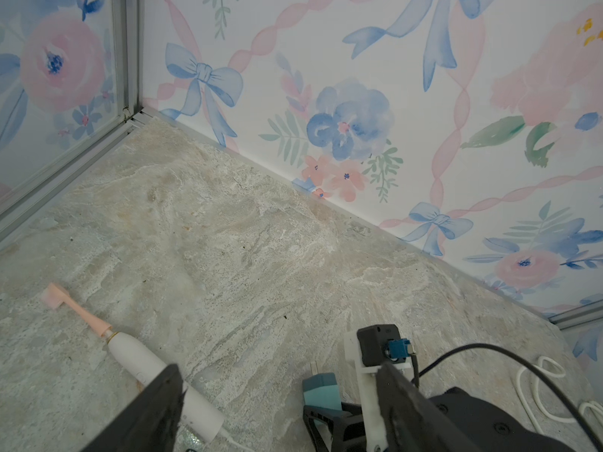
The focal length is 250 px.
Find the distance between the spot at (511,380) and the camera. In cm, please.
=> 51.8 centimetres.
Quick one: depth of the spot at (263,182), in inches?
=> 19.8 inches.
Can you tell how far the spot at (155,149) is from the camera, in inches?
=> 16.4 inches.
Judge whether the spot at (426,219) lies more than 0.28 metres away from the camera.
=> Yes.
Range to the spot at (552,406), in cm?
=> 52.6 centimetres.
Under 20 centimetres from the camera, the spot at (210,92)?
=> No.
